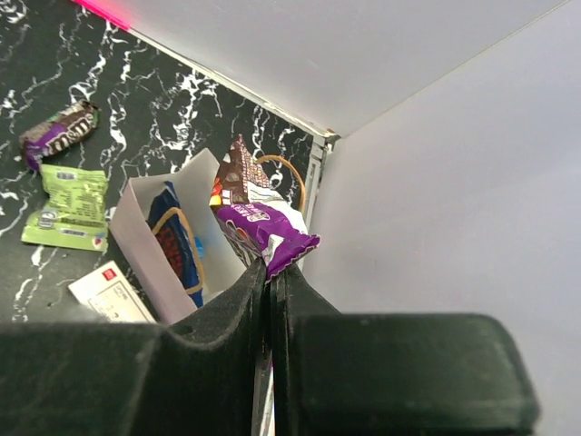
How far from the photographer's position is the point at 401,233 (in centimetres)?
48.7

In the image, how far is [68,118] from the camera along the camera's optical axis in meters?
0.437

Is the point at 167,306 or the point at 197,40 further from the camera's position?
the point at 197,40

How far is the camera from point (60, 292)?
423 mm

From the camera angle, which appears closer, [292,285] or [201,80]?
[292,285]

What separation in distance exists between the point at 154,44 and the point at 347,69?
0.315 m

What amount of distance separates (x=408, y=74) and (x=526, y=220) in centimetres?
32.0

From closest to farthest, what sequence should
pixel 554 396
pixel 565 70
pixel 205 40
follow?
pixel 554 396, pixel 565 70, pixel 205 40

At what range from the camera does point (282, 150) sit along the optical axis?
662 millimetres

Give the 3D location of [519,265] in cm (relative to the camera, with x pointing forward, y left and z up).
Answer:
(35.5, -22.9, -4.4)

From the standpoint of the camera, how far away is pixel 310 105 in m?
0.688

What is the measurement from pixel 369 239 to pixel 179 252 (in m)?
0.307

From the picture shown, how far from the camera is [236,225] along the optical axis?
0.154 meters

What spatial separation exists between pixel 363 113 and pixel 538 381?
0.512 meters

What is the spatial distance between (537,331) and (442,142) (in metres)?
0.275

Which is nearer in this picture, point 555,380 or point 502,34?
point 555,380

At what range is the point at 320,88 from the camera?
642mm

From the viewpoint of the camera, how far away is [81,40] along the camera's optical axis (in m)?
0.507

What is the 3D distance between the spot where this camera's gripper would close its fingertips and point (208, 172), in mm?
228

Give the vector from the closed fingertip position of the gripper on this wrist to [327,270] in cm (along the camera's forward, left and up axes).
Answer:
(45.5, -6.9, -6.6)

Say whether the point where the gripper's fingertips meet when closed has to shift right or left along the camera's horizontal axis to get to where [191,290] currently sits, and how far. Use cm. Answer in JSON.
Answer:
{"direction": "left", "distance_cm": 8.1}

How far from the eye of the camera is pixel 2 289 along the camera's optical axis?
394mm

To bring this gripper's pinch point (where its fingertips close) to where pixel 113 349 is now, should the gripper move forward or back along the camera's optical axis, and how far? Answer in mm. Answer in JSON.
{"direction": "back", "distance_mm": 118}

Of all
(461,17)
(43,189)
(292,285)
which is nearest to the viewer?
(292,285)

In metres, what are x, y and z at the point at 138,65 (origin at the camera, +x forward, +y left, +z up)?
(0.546, 0.236, 0.240)

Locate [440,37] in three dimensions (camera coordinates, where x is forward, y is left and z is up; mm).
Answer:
(505, -214, 262)

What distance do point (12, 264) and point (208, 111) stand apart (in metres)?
0.351
